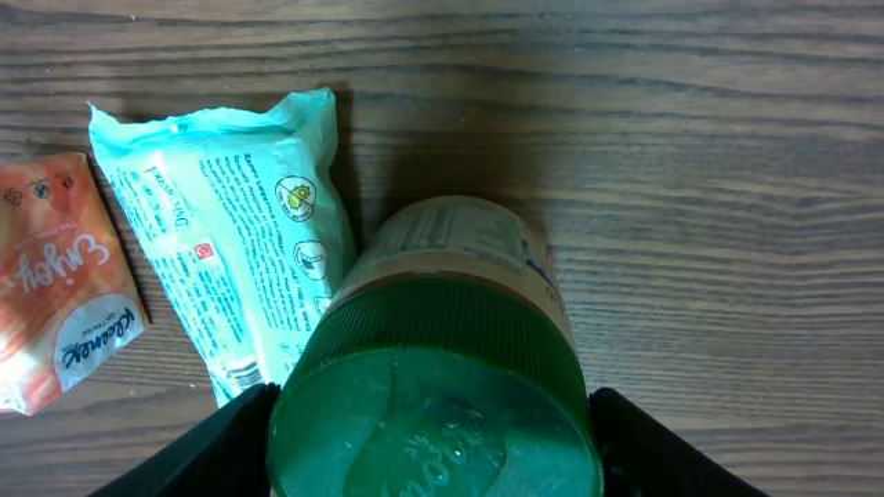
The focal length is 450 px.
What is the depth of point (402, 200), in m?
0.151
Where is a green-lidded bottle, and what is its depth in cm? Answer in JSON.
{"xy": [431, 407], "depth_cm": 7.9}
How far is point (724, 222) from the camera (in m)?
0.142
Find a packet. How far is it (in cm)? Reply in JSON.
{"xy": [216, 171], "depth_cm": 12.5}
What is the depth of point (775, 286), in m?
0.148
